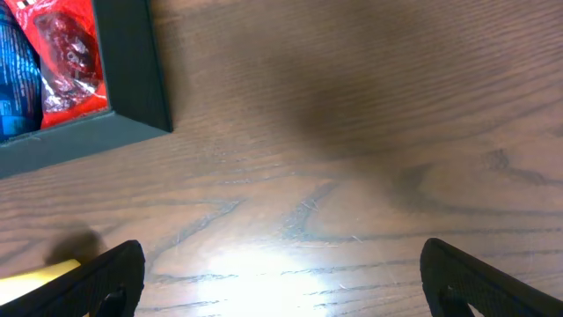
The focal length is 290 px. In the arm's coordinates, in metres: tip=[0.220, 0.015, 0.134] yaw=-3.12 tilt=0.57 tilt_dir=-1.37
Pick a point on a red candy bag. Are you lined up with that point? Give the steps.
Red candy bag: at (57, 23)
Going straight down, the gripper lands at: (298, 221)
Error right in the picture ≈ -0.193 m
Error up in the picture ≈ 0.158 m
Picture right, in the arm's axes = (cos(yaw), sin(yaw)) = (cos(-3.12), sin(-3.12)) = (-1.000, -0.022)
Picture up, in the arm's axes = (-sin(yaw), cos(yaw)) = (0.022, -1.000)
Move = error right × picture right + error up × picture up = -0.193 × (-1.000, -0.022) + 0.158 × (0.022, -1.000) = (0.196, -0.154) m
New position = tip + move = (0.220, 0.015) + (0.196, -0.154) = (0.416, -0.139) m
Distance to move = √(0.196² + (-0.154)²) = 0.249 m
Lined up (within 0.02 m)? 0.249 ≥ 0.02, so no
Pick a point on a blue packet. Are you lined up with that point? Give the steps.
Blue packet: at (20, 74)
Going straight down, the gripper lands at: (298, 221)
Error right in the picture ≈ -0.246 m
Error up in the picture ≈ 0.126 m
Picture right, in the arm's axes = (cos(yaw), sin(yaw)) = (cos(-3.12), sin(-3.12)) = (-1.000, -0.022)
Picture up, in the arm's axes = (-sin(yaw), cos(yaw)) = (0.022, -1.000)
Move = error right × picture right + error up × picture up = -0.246 × (-1.000, -0.022) + 0.126 × (0.022, -1.000) = (0.249, -0.121) m
New position = tip + move = (0.220, 0.015) + (0.249, -0.121) = (0.469, -0.106) m
Distance to move = √(0.249² + (-0.121)²) = 0.277 m
Lined up (within 0.02 m)? 0.277 ≥ 0.02, so no
